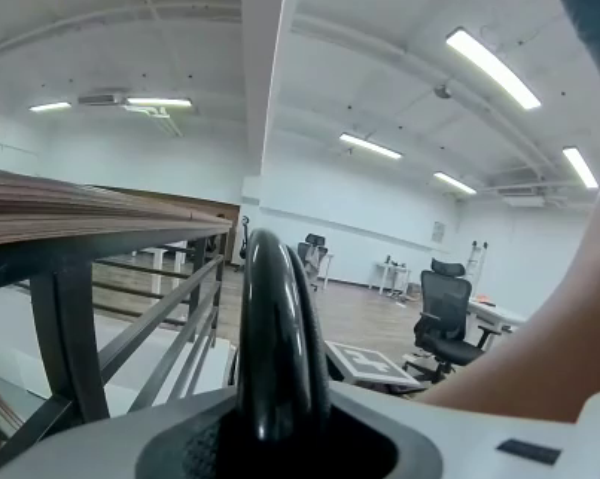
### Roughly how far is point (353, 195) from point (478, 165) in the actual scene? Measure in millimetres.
Around 3040 mm, point to point.

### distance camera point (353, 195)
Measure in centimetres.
It's roughly 552 cm from the lens.

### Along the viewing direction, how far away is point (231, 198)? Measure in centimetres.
Point (231, 198) sits about 488 cm away.

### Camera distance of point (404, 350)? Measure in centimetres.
It's 284 cm away.

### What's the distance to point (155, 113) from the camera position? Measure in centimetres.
345 cm.

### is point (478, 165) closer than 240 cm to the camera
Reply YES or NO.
NO

